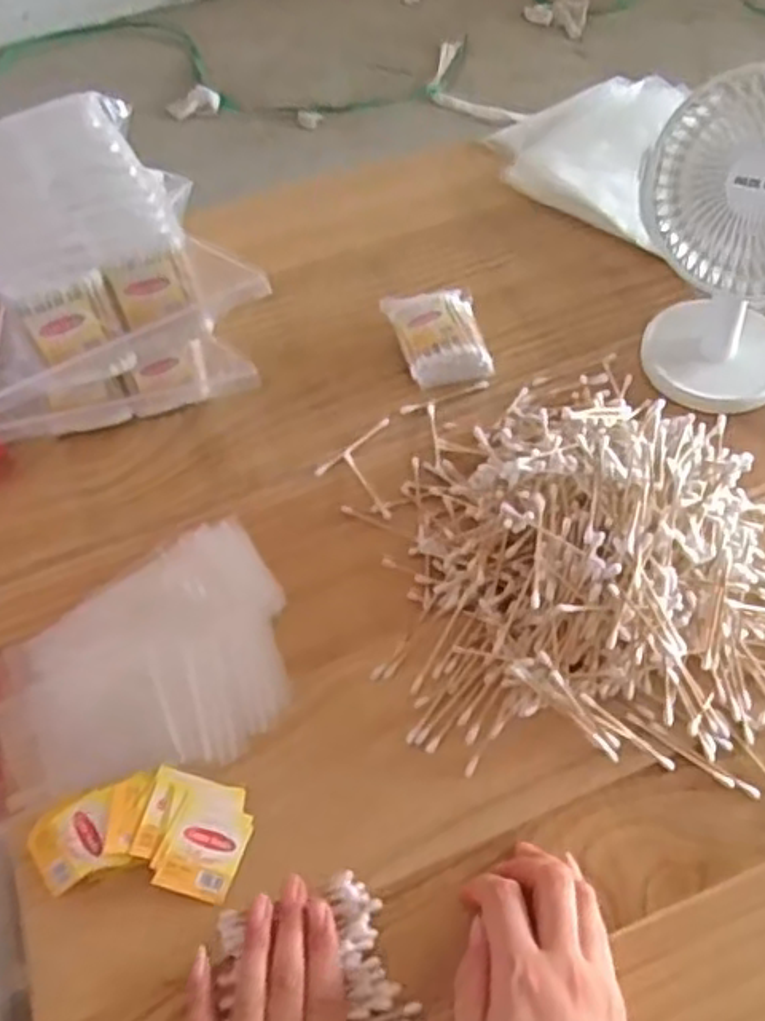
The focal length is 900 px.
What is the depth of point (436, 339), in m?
0.682
